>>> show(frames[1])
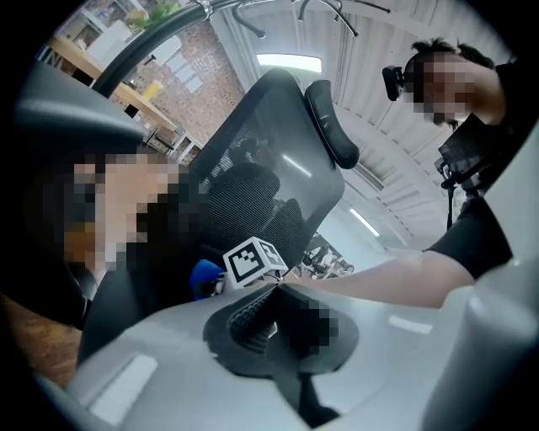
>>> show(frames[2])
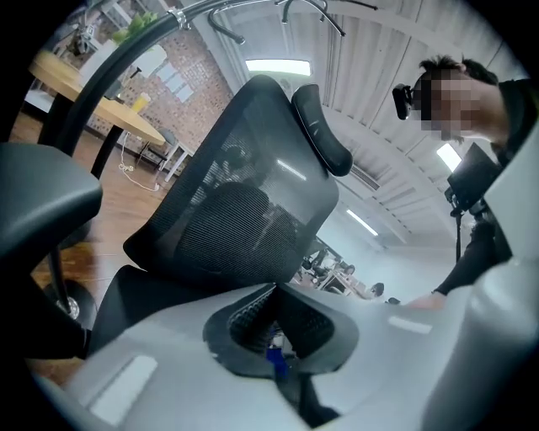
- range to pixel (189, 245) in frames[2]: 0.22 metres
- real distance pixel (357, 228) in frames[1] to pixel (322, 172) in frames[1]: 4.29 metres
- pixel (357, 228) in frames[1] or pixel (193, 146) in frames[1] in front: pixel (193, 146) in frames[1]
